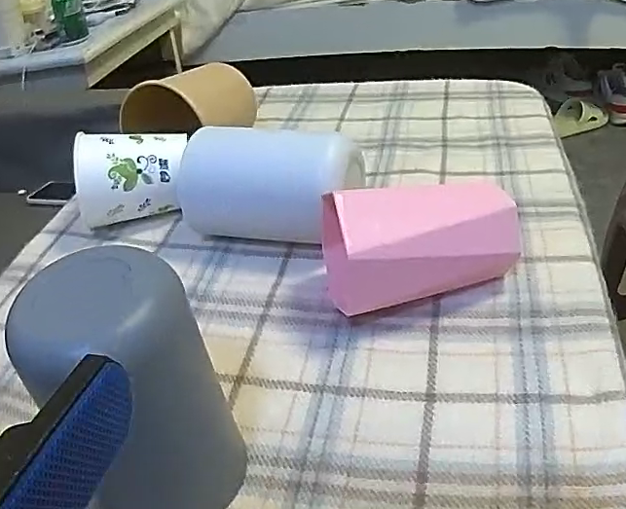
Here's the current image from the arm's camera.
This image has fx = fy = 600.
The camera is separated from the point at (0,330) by 34.5 cm.
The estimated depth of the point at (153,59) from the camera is 144.3 cm.
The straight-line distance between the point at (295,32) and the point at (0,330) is 129.3 cm.
